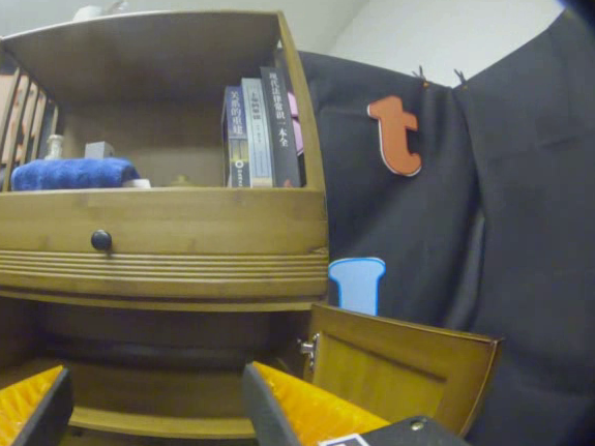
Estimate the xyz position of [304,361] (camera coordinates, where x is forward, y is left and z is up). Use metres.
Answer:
(0.408, -0.024, -0.201)

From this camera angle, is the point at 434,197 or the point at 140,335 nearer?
the point at 140,335

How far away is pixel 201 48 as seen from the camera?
1.909 ft

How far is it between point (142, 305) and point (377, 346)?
24.7cm

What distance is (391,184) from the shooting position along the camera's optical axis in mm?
940

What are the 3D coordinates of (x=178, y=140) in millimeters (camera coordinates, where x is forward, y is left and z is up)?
(711, 262, 220)

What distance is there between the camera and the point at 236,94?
0.58m

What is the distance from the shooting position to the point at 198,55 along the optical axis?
0.60m

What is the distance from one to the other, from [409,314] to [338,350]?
2.052 feet

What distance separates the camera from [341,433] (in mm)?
91

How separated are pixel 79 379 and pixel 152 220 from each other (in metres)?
0.37

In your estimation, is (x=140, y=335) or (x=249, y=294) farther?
(x=140, y=335)

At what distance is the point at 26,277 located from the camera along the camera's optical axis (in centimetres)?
27.3

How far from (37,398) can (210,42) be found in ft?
2.28

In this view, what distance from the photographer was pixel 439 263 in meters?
0.91

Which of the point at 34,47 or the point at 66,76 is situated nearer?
the point at 34,47

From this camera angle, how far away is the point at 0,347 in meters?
0.34
